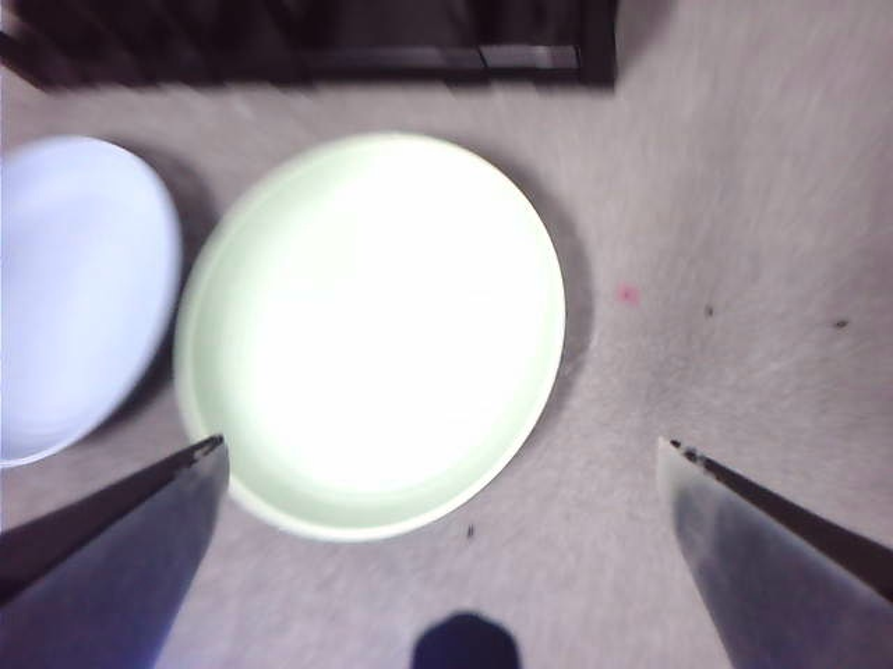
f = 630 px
Operator: How far must I push the gripper forward so the fingertips line up with the green plate at pixel (371,336)? Answer in a sentence.
Robot: That'd be 0.188 meters.
Operator: I'm trying to aim at the rack at pixel (321,42) — tell me the sideways and up/down shift. Tell me briefly.
Robot: Approximately 0.079 meters left and 0.097 meters up.
Operator: Follow the gripper's pointing line: does it get within 0.03 meters of the green plate at pixel (371,336)?
Robot: No
Operator: Checking alignment with the blue plate at pixel (70,293): does the arm go left or right? Tell me briefly.
Robot: Looks like left.
Operator: What's the along-axis gap between the gripper tips and the blue plate at pixel (70,293)? Tell me briefly.
Robot: Estimated 0.255 meters.
